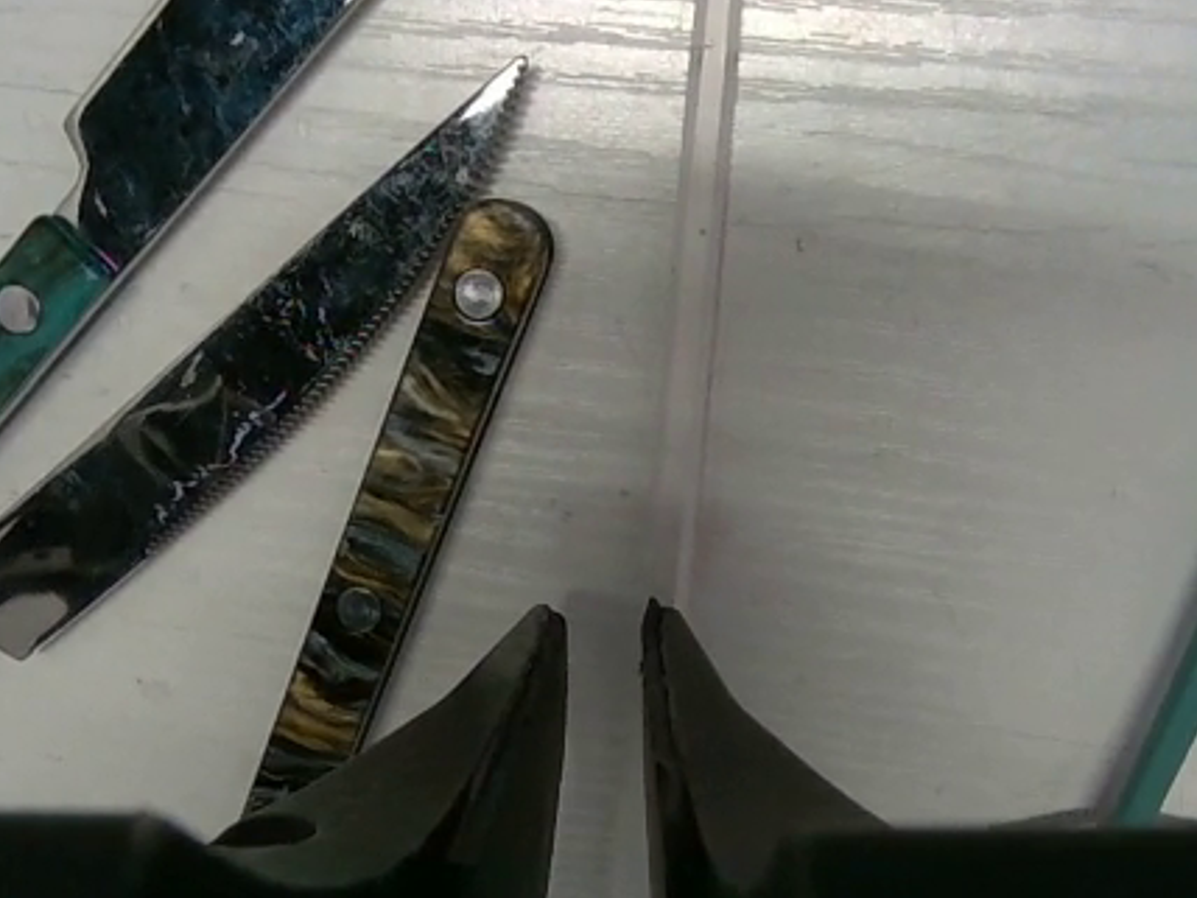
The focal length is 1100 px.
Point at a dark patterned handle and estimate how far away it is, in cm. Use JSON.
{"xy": [496, 261], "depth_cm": 13.6}
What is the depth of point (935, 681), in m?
0.15
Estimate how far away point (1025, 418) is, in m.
0.14
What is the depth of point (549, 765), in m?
0.12
